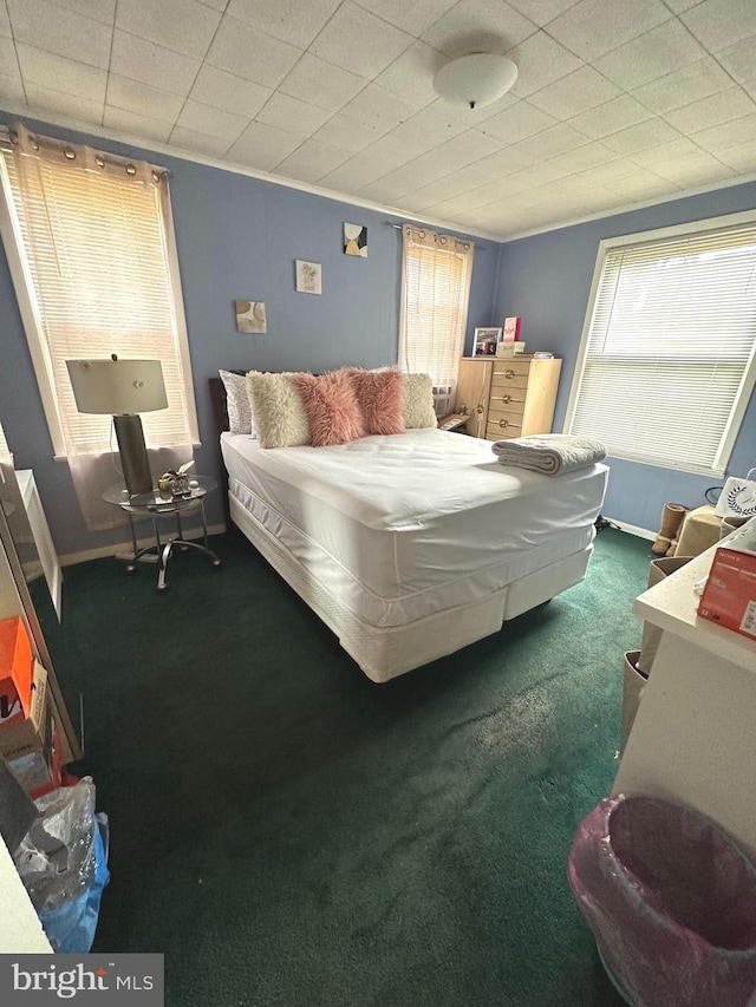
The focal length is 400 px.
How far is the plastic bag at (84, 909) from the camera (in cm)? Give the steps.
Endpoints: (96, 814), (62, 953)
Physical span: about 30.1 cm
Apparent span = sqrt((96 - 62)^2 + (953 - 814)^2) = 143 px
Distance from the camera = focal length * physical span / apparent span = 400 * 30.1 / 143 = 84.2 cm
